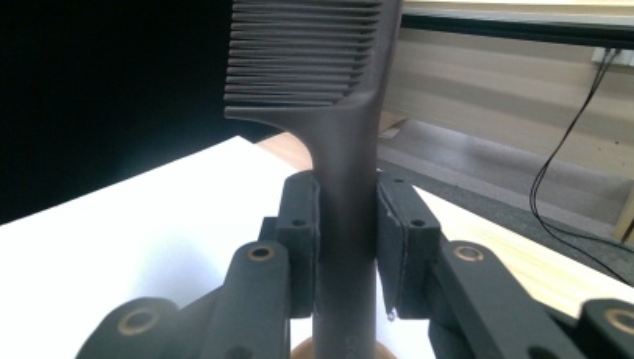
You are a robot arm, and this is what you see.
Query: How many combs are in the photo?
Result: Just one.
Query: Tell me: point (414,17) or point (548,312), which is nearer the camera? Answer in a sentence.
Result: Point (548,312) sits closer.
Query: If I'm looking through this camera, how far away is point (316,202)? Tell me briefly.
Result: 8.4 cm.
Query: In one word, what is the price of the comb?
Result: Unknown.
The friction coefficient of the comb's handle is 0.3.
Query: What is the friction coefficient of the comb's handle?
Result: It is 0.3.
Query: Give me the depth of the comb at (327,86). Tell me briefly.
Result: Looks like 8.4 cm.
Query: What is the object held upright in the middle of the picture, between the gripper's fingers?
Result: It is a dark grey comb with a handle.
